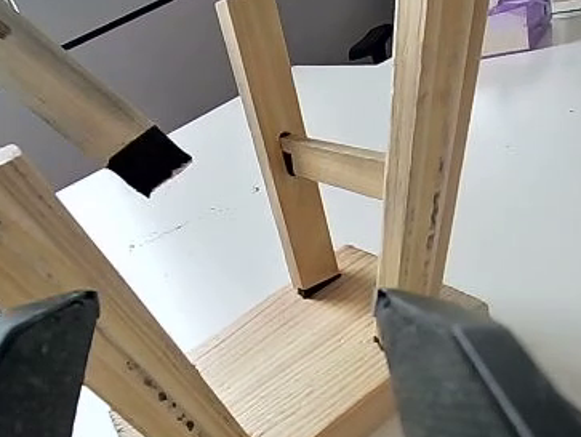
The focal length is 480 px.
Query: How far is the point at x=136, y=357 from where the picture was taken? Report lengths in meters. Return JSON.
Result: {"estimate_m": 0.181}
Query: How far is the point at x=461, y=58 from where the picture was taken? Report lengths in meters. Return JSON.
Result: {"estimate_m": 0.192}
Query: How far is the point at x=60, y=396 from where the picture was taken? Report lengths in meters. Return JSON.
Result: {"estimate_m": 0.080}
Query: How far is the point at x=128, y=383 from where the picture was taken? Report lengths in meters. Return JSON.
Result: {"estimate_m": 0.184}
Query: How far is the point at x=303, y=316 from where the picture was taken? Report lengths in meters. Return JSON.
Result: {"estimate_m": 0.343}
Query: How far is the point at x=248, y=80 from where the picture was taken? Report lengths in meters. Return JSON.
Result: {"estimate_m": 0.296}
